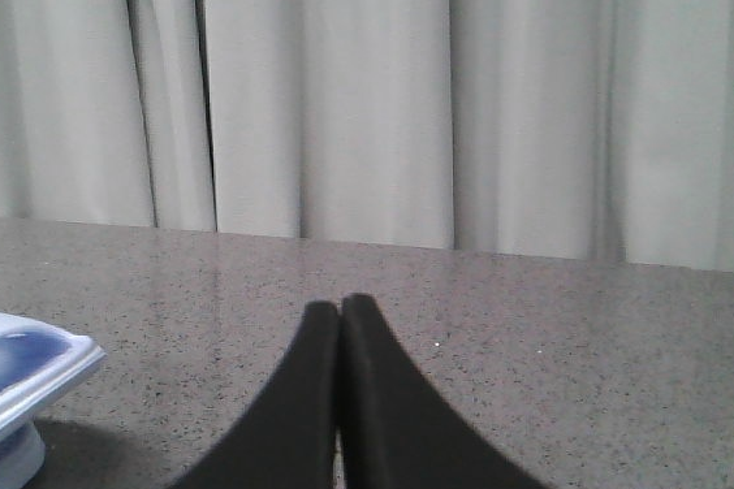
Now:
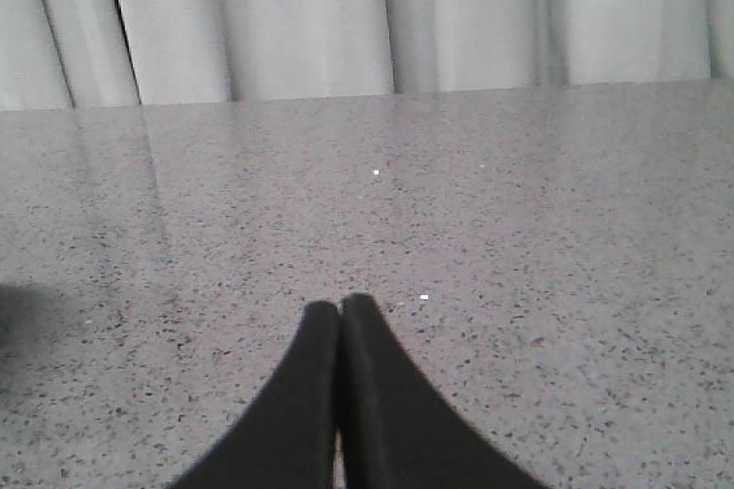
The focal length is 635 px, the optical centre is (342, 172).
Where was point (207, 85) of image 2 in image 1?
[280, 220]
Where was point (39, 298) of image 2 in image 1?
[130, 449]
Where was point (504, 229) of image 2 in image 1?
[560, 431]
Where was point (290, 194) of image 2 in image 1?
hidden
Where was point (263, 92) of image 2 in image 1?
[330, 232]
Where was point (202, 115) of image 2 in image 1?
[273, 250]
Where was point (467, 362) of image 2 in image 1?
out of view
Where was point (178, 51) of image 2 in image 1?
[258, 188]
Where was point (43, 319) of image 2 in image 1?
[134, 473]
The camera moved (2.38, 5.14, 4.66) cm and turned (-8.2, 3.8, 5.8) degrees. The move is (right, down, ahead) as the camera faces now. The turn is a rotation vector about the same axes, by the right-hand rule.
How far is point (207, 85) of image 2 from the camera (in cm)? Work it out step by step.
Same point in image 1: (280, 220)
Lens distortion: small
With the camera's turn undone = (280, 220) rotated by (8.2, -3.8, -5.8) degrees = (238, 137)
Parallax in y = 137 - 85 = 52 px
Pixels from centre = 137 - 172 = -35 px
Depth = (focal length · move down - pixels from centre · move ahead) / parallax = (635 · 5.14 - (-35) · 4.66) / 52 = (3263.9 - (-163.1)) / 52 = 3427 / 52 = 65.9 cm
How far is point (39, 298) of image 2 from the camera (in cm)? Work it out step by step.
Same point in image 1: (130, 449)
Lens distortion: small
With the camera's turn undone = (130, 449) rotated by (8.2, -3.8, -5.8) degrees = (119, 373)
Parallax in x = 119 - 39 = 80 px
Pixels from centre = 119 - 342 = -223 px
Depth = (focal length · move right - pixels from centre · move ahead) / parallax = (635 · 2.38 - (-223) · 4.66) / 80 = (1511.3 - (-1039.18)) / 80 = 2550.48 / 80 = 31.9 cm
